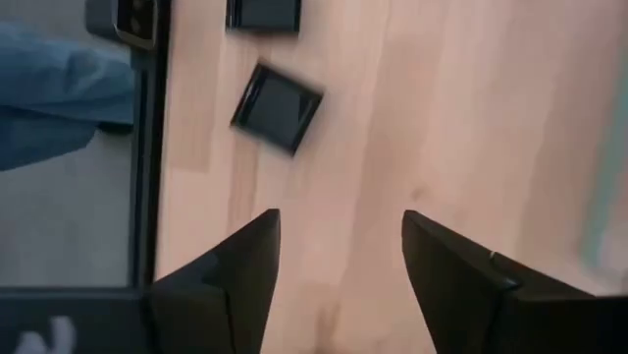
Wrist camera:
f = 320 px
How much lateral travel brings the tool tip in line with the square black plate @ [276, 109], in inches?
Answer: 1.7 in left
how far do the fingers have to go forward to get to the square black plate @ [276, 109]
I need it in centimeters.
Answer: 18.5 cm
